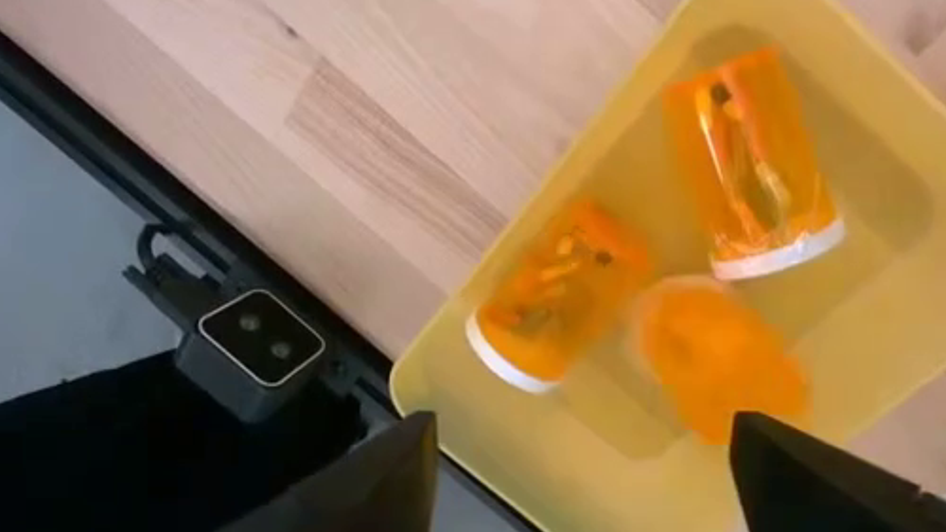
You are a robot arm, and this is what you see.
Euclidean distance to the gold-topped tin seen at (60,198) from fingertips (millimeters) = not in view
